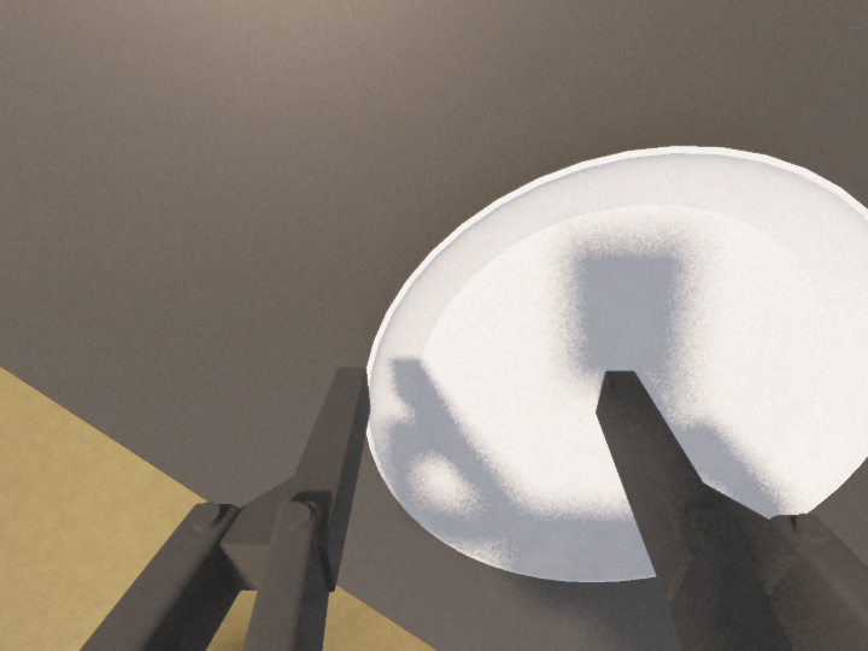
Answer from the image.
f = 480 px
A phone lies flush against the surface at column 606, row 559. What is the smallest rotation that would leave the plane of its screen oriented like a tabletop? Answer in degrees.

35 degrees.

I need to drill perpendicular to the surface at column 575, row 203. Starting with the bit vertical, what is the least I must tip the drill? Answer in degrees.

29 degrees.

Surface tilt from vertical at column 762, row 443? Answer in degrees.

90 degrees.

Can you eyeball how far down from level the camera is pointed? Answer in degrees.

61 degrees.

